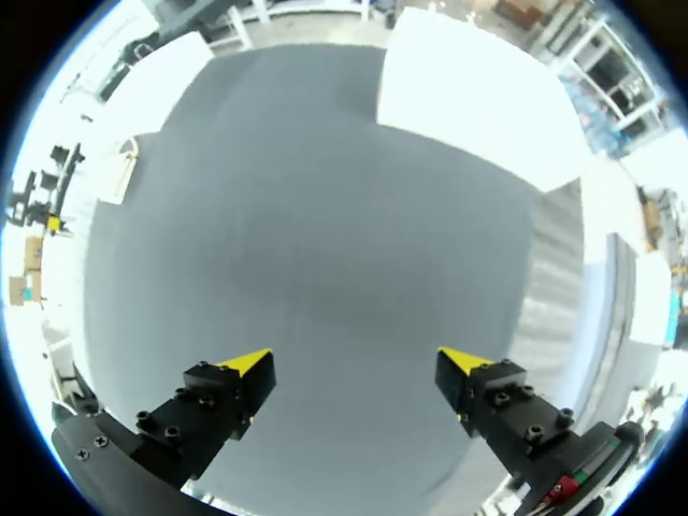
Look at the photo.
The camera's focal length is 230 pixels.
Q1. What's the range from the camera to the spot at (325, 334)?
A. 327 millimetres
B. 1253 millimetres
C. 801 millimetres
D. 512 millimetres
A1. A.

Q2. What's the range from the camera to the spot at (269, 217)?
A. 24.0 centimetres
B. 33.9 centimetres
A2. B.

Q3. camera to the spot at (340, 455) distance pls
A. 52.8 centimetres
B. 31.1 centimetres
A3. B.

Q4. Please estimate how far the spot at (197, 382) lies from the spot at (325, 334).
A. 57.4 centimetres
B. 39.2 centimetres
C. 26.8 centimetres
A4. C.

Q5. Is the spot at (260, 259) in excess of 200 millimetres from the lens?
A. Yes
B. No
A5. A.

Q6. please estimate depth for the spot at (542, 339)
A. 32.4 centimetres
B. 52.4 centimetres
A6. A.

